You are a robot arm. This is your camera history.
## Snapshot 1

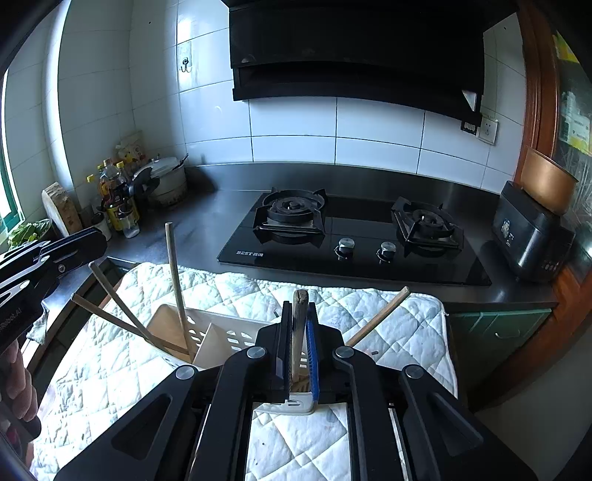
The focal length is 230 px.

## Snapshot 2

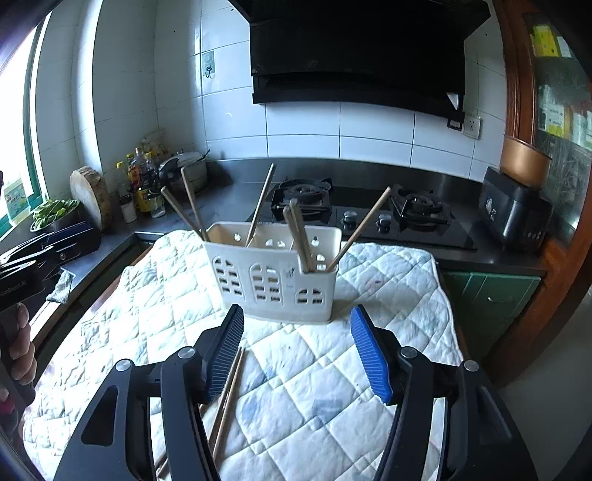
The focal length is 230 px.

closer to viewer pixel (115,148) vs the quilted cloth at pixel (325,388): The quilted cloth at pixel (325,388).
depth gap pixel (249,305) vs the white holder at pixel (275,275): 2.1 inches.
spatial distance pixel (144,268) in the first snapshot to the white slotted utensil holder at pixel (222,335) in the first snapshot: 16.1 inches.
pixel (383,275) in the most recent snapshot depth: 17.8 inches.
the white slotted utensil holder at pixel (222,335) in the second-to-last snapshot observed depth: 9.9 inches.
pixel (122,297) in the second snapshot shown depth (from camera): 15.8 inches.
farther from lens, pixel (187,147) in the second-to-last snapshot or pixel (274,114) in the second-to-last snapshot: Pixel (187,147) in the second-to-last snapshot.
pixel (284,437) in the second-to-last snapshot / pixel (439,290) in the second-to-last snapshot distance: 17.9 inches.
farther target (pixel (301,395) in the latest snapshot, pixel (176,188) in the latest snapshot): Pixel (176,188) in the latest snapshot.
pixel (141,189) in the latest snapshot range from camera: 30.1 inches.
